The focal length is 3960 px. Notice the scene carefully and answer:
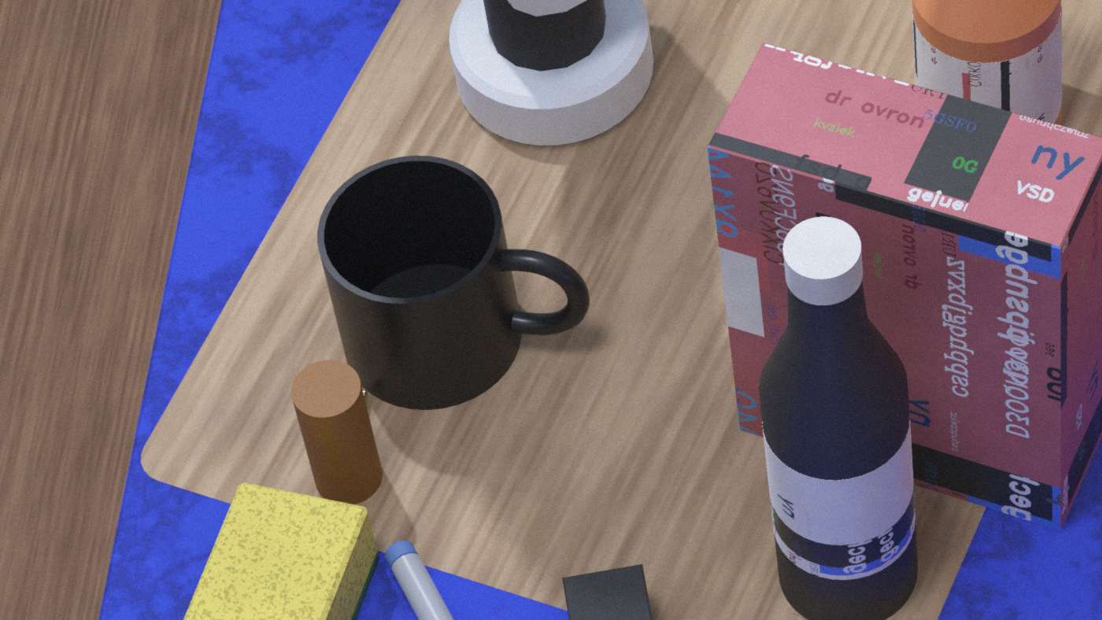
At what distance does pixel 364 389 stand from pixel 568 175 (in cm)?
14.8

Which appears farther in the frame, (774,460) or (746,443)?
(746,443)

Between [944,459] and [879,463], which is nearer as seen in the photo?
[879,463]

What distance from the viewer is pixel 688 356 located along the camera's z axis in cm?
178.1

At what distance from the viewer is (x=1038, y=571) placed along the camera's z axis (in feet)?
5.565

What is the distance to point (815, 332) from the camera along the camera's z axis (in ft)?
5.056

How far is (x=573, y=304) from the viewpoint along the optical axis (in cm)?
175.0

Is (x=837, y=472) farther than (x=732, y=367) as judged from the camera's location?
No

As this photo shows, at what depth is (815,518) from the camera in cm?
162.2

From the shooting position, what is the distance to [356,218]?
5.822ft

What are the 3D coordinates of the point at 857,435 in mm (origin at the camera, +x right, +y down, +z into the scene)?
(122, 50, 1575)

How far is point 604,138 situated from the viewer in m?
1.861

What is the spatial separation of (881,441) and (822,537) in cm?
6.6

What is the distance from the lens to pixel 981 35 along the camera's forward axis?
174.7 cm

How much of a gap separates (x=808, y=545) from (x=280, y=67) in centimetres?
41.6

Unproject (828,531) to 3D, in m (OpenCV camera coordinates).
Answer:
(0.114, 0.091, 1.628)

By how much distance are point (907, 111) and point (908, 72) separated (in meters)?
0.276
